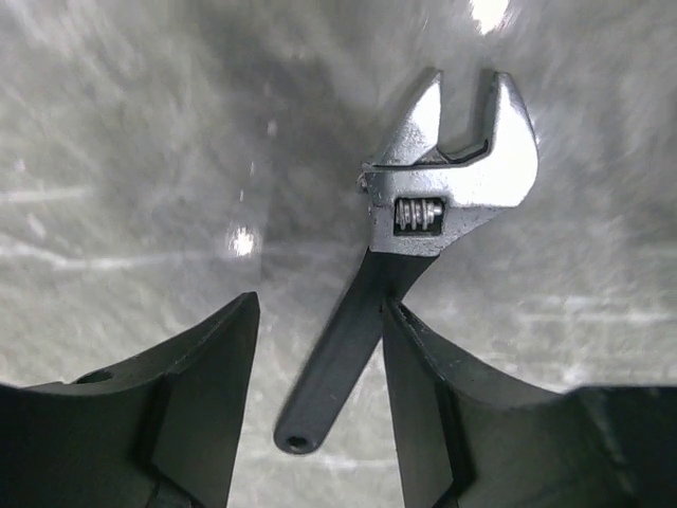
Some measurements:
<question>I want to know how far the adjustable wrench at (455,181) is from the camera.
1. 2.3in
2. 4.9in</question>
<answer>2</answer>
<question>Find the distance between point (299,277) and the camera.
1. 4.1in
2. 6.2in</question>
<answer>2</answer>
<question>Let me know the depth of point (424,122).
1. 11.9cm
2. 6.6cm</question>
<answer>1</answer>
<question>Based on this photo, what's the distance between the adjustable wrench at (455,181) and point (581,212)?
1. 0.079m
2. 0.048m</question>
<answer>2</answer>
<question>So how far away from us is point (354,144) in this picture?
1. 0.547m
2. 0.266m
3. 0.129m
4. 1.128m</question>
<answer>3</answer>
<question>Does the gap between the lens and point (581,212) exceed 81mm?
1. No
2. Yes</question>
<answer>2</answer>
